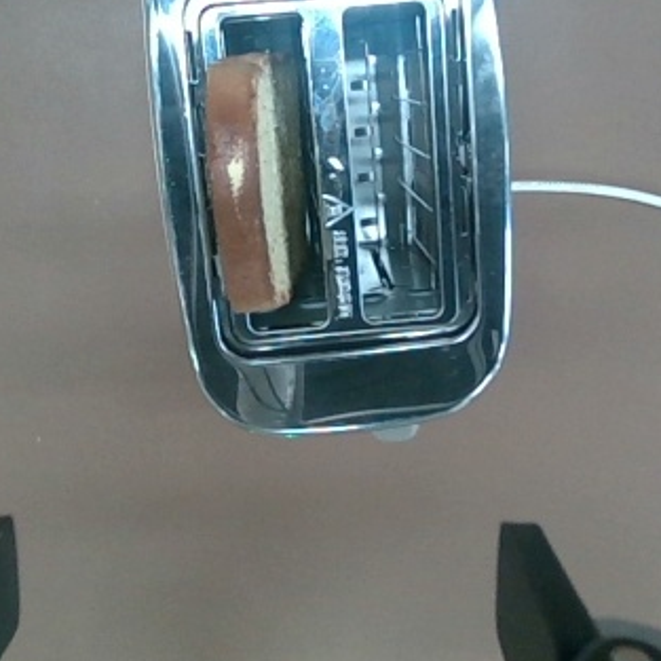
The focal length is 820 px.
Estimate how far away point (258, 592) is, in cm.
59.8
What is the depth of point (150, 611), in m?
0.597
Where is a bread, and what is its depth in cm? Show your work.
Pixel: (256, 176)
Edges: (247, 56), (264, 309)
Apparent span = sqrt((264 - 247)^2 + (309 - 56)^2) = 254 px
True span: about 10.0 cm
Distance = focal length * true span / apparent span = 820 * 10.0 / 254 = 32.3 cm
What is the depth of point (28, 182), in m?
0.533
